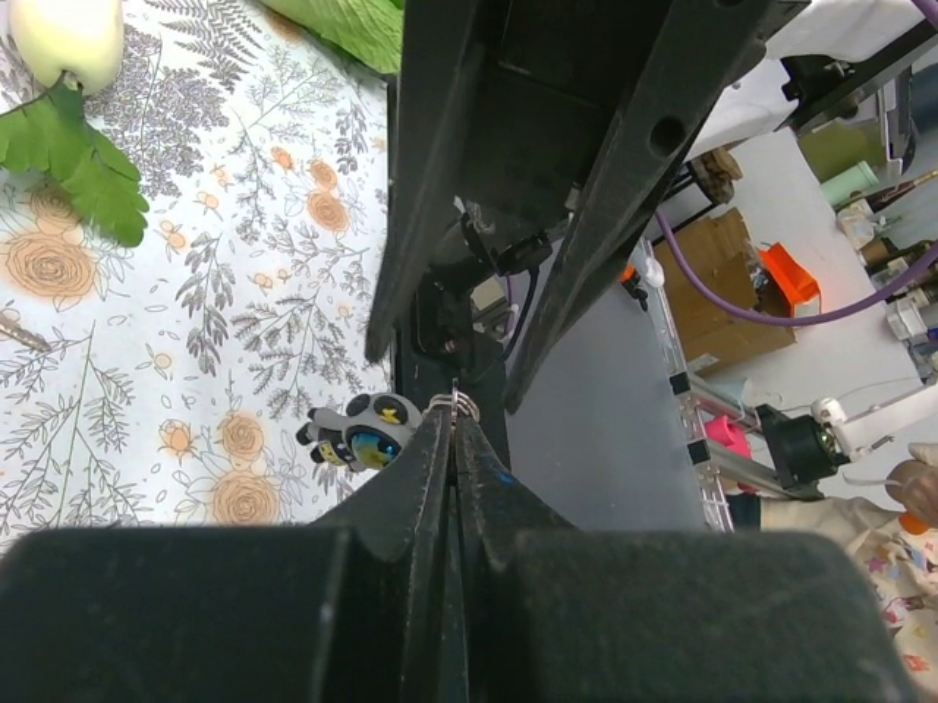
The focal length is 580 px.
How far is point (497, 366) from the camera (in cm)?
56.5
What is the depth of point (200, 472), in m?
0.327
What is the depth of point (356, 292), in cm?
47.5
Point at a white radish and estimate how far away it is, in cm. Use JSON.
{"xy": [60, 35], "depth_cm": 33.1}
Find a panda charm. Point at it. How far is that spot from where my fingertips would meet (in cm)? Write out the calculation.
Where the fingertips would meet: pixel (452, 426), depth ≈ 14.9 cm
Panda charm: pixel (367, 438), depth ≈ 18.1 cm
Ahead = object depth - fingertip depth = 18.1 - 14.9 = 3.2 cm
Right of the fingertips ≈ -2.7 cm
Down from the fingertips ≈ 0.8 cm
Straight-line distance = √(ahead² + right² + down²) = √(3.2² + (-2.7)² + 0.8²) = 4.3 cm
